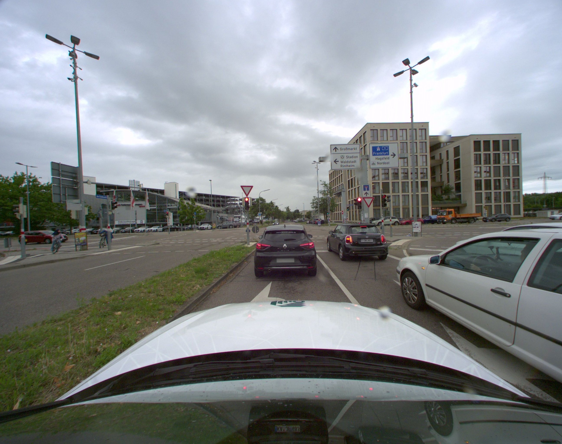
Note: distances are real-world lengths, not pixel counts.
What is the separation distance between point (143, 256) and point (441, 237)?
19.7 m

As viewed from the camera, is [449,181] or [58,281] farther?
[449,181]

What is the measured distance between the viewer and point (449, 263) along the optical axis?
2.94 m

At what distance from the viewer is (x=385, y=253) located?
30.2ft

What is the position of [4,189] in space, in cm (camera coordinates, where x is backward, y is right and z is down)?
(-3806, -5084, -567)

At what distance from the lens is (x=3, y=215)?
126 ft

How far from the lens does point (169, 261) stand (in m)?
8.49

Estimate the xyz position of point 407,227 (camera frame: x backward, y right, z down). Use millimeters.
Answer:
(-27833, 16221, 929)

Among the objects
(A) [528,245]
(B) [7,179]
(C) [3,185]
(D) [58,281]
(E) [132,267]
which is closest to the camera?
(A) [528,245]

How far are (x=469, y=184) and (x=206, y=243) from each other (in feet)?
236

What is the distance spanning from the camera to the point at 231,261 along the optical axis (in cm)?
754

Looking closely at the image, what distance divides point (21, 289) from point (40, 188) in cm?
5719

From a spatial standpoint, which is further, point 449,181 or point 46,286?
point 449,181

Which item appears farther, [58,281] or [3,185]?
[3,185]

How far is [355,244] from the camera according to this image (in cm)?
759

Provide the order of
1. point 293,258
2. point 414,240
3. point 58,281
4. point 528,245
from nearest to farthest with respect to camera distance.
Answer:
point 528,245 < point 293,258 < point 58,281 < point 414,240

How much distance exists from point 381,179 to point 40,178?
7613cm

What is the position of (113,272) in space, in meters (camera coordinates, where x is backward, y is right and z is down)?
(-6.90, -5.64, 1.68)

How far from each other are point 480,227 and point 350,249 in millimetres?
28707

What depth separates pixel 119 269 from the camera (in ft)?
24.2

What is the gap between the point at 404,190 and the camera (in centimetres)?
5843

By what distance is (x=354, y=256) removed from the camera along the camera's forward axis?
872cm

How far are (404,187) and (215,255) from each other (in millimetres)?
63274
